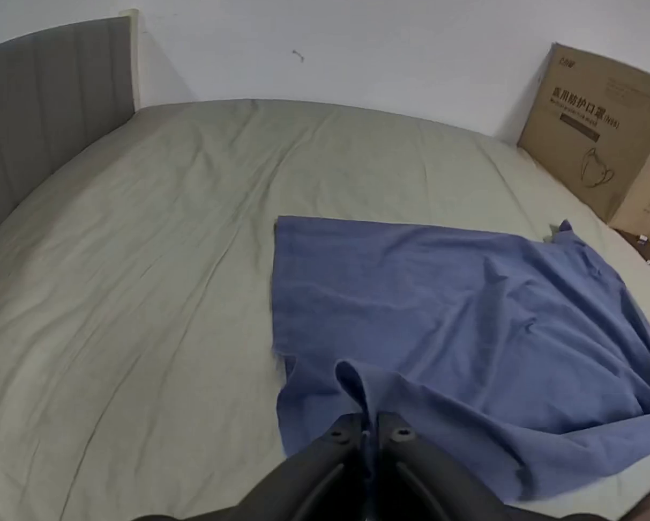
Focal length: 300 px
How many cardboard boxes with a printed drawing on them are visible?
There is one such cardboard box visible.
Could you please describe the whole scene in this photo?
A blue cloth lies partly folded on a bed covered with a wrinkled, pale green sheet, and a dark gripper at the bottom of the view is holding part of the cloth. A grey padded headboard is visible on the left, and a brown cardboard box with printed text stands on the right. A plain white wall forms the background.
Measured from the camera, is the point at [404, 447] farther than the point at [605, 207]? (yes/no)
No.
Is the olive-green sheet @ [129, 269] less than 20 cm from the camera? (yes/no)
No.
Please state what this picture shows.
The picture shows a dark gripper grasping a blue piece of fabric on a bed with a pale green sheet, beside a cardboard box.
